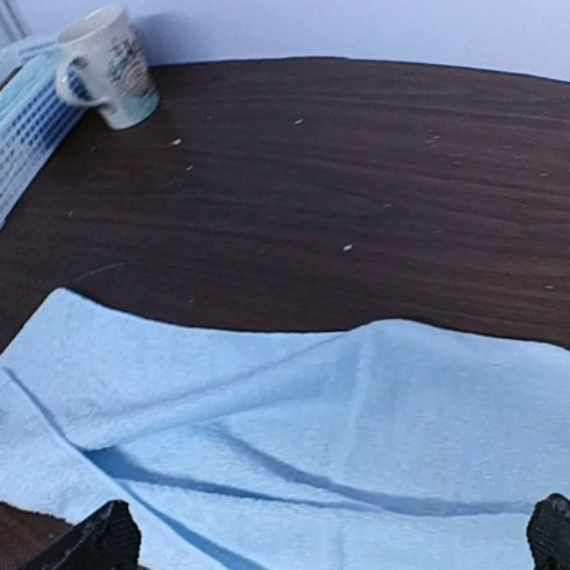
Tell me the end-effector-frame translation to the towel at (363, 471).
Right: 19mm, then down: 123mm, then forward: 136mm.
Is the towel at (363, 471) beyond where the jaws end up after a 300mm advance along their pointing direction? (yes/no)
No.
